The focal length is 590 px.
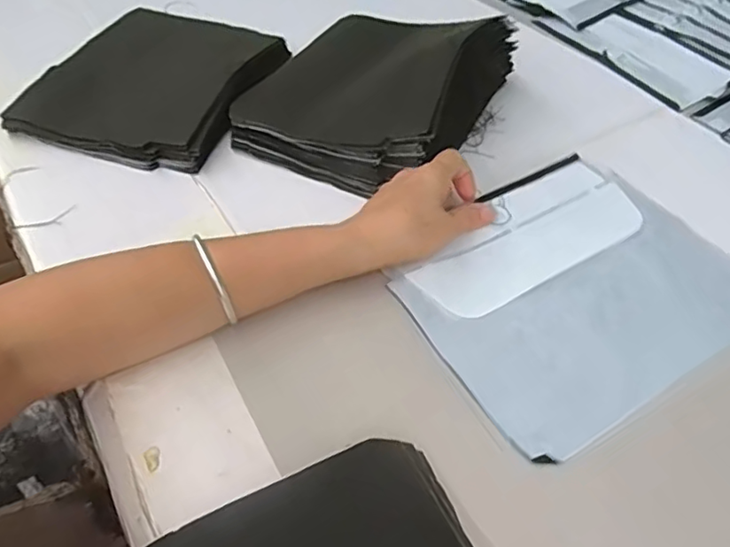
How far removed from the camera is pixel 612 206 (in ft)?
1.63

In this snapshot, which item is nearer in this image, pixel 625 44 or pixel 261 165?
pixel 261 165

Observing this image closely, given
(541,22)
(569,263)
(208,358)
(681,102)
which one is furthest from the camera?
(541,22)

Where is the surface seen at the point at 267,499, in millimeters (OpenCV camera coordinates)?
(-52, 121, 315)

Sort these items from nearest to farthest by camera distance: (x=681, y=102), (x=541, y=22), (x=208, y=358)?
(x=208, y=358) → (x=681, y=102) → (x=541, y=22)

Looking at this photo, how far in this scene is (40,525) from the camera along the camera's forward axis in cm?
39.6

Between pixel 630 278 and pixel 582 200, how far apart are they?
0.284 feet

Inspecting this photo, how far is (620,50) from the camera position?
70.4cm

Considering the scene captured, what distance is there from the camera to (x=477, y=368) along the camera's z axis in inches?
15.10

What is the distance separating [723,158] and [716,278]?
0.651ft

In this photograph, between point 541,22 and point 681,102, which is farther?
point 541,22

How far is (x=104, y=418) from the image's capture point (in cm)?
35.0

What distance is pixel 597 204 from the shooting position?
49.9 cm

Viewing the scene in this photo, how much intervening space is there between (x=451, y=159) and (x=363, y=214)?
0.331 ft

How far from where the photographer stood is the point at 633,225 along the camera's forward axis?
0.48 metres

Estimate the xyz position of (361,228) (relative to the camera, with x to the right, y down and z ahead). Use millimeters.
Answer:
(-2, -30, 401)

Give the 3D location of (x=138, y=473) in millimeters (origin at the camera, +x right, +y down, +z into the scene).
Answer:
(-127, 112, 327)

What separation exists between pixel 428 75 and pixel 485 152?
10.3 cm

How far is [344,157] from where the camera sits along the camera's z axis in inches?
20.24

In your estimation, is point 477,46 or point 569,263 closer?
point 569,263

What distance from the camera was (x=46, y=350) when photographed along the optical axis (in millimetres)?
319

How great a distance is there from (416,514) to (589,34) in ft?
2.08

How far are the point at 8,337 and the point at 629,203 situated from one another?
462mm
